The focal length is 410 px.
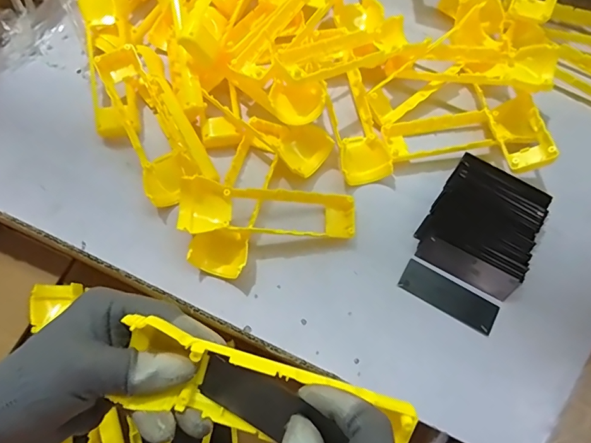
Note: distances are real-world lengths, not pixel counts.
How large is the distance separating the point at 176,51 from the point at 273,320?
30.2cm

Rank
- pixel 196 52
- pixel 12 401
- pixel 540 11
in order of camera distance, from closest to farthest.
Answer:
pixel 12 401, pixel 196 52, pixel 540 11

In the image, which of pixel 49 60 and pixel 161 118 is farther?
pixel 49 60

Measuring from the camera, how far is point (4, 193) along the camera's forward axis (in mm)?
413

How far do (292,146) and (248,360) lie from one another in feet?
0.823

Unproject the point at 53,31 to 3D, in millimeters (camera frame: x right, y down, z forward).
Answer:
(-279, -219, 477)

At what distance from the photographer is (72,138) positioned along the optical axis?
1.440 feet

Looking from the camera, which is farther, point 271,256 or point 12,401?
point 271,256

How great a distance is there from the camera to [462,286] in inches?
15.37

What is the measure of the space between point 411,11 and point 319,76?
20.0 cm

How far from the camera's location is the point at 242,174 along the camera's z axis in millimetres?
426

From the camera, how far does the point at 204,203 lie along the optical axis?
0.380 meters

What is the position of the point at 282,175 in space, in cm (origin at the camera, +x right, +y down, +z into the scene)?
(-1.3, -4.7, 42.4)

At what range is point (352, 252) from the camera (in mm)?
402

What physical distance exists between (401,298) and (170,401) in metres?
0.235

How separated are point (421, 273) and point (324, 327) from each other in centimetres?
10.6

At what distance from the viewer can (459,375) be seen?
0.368 m

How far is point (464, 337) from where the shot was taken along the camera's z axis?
1.240 feet

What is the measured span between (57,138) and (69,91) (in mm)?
59

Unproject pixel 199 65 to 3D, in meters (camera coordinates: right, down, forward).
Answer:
(-0.095, -0.154, 0.409)

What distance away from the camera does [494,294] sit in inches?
15.26

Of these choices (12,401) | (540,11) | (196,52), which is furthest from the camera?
(540,11)

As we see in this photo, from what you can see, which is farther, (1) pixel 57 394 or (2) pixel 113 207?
(2) pixel 113 207
